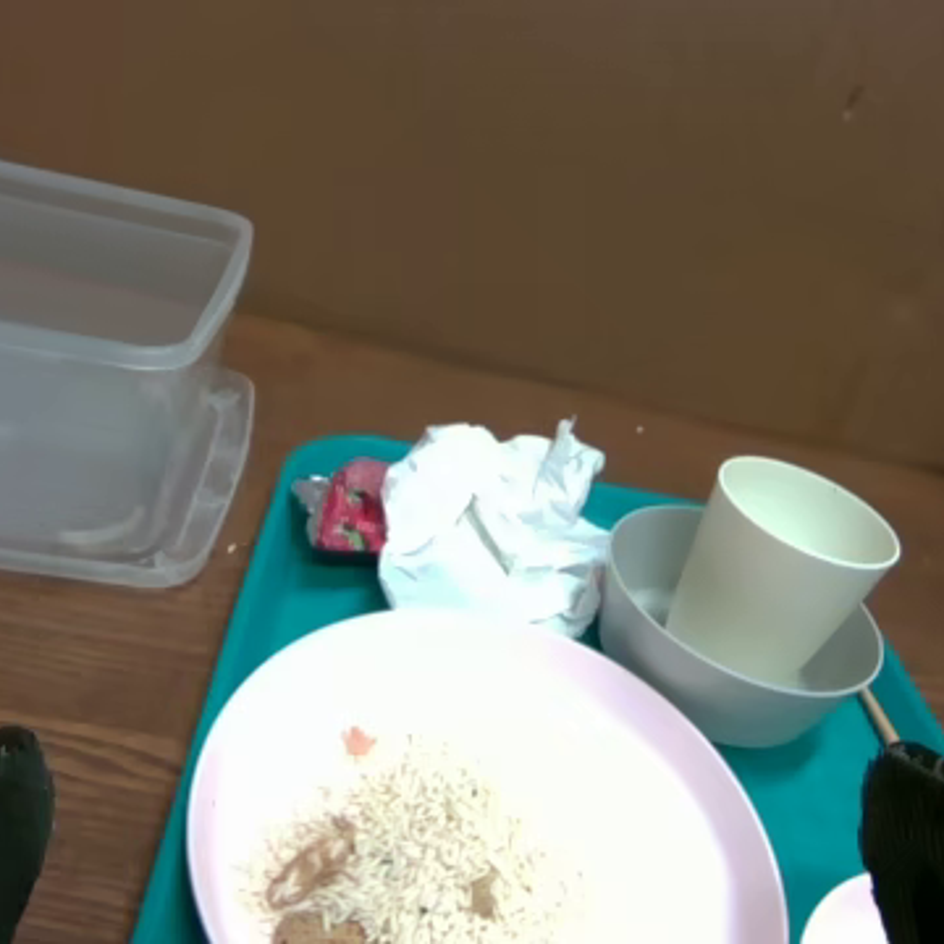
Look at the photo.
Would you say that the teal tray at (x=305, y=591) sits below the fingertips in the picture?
No.
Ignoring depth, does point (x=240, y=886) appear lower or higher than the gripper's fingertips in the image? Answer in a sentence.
In the image, point (x=240, y=886) appears lower than the gripper's fingertips.
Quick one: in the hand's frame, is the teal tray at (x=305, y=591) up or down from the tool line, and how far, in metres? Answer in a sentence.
For the arm to point straight at the teal tray at (x=305, y=591), its up/down shift in the end effector's frame is 0.133 m down.
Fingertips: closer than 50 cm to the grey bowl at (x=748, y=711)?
Yes
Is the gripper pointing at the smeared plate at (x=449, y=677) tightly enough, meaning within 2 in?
No
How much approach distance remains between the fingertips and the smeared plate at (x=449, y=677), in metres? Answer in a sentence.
The along-axis distance from the fingertips to the smeared plate at (x=449, y=677) works out to 0.191 m.
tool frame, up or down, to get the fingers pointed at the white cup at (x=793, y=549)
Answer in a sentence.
In the gripper frame, pointing straight at the white cup at (x=793, y=549) requires the gripper to move down.
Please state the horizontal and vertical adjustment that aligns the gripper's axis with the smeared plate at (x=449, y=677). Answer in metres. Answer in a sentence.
Aligning the claw with the smeared plate at (x=449, y=677) in the gripper frame takes 0.005 m to the left and 0.144 m down.
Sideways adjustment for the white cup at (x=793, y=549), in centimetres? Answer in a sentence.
The left-right offset of the white cup at (x=793, y=549) with respect to the end effector is 12.2 cm to the right.
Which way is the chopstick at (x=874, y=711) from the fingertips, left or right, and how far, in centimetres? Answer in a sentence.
The horizontal offset in the image from the tool tip to the chopstick at (x=874, y=711) is 18.6 cm to the right.
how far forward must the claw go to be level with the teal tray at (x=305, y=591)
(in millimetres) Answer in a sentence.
Ignoring sideways offset, the teal tray at (x=305, y=591) is ahead of the fingertips along the tool axis by 234 mm.
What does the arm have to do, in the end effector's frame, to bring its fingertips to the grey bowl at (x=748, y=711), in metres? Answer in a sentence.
The TCP reaches the grey bowl at (x=748, y=711) after a tool-frame translation of 0.111 m to the right, 0.155 m down and 0.184 m forward.
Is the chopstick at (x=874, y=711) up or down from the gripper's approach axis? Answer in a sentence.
To aim directly at the chopstick at (x=874, y=711), the end effector must shift, in its own frame, down.
